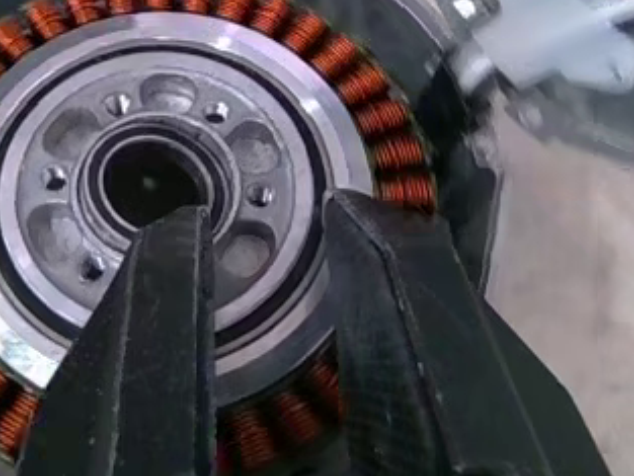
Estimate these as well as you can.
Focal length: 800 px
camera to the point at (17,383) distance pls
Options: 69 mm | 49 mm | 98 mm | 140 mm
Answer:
98 mm
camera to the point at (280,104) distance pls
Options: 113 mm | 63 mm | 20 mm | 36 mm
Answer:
113 mm
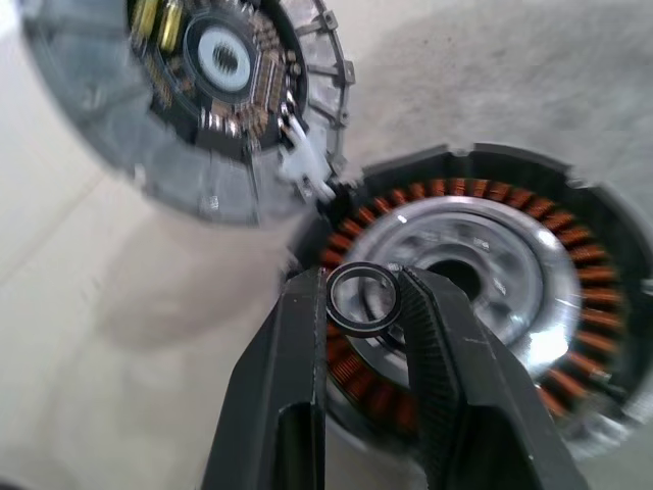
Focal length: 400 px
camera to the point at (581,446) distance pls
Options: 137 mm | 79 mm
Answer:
79 mm
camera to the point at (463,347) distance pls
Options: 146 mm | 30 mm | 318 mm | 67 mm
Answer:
67 mm
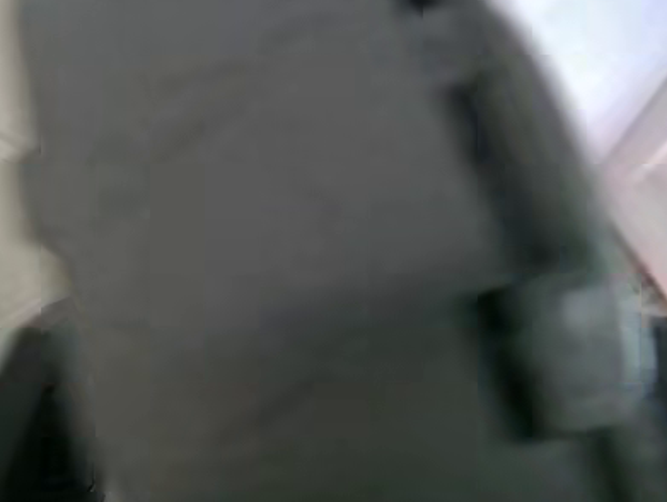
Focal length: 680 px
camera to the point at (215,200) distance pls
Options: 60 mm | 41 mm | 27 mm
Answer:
60 mm
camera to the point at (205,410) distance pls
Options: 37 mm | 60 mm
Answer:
60 mm
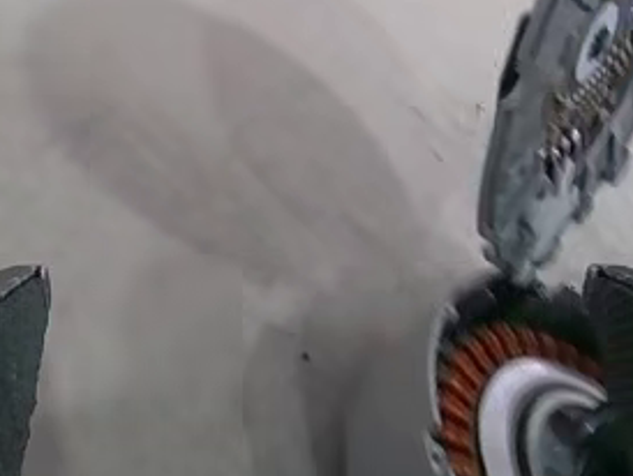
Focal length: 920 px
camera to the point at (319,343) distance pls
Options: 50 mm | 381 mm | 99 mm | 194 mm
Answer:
194 mm
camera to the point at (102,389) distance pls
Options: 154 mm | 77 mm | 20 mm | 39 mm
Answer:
154 mm
